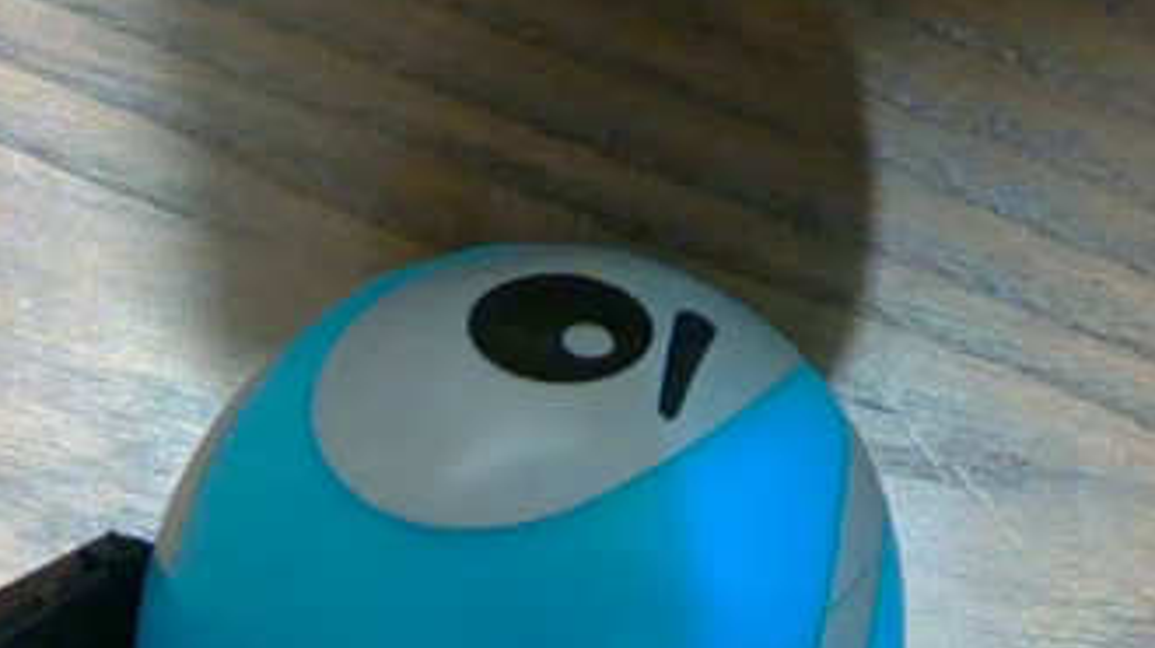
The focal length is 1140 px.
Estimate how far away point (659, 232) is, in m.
0.114
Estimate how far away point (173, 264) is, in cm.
11.5
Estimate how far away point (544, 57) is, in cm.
10.8
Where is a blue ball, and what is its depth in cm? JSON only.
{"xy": [526, 590], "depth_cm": 6.9}
